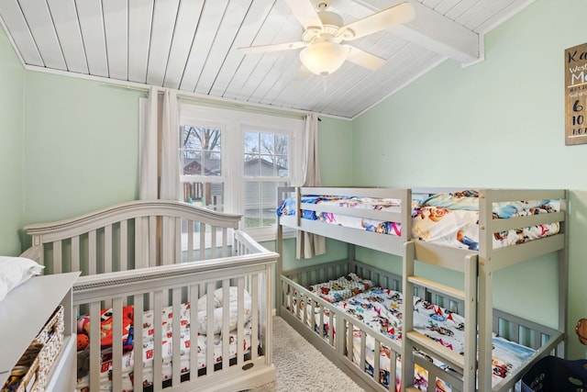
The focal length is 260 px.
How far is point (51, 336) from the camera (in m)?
1.009
